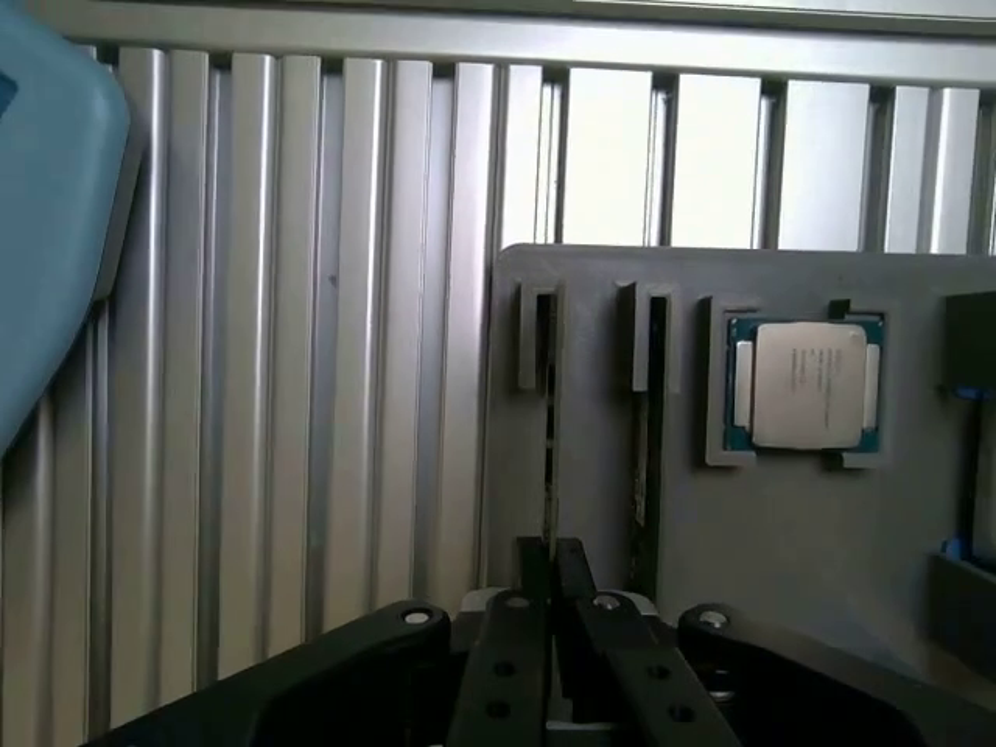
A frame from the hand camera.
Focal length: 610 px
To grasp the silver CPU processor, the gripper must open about 4.8cm.
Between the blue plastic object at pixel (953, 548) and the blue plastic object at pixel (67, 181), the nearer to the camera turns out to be the blue plastic object at pixel (67, 181).
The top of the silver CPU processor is 2.2cm above the table.
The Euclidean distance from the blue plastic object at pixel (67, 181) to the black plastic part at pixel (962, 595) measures 31.8cm.
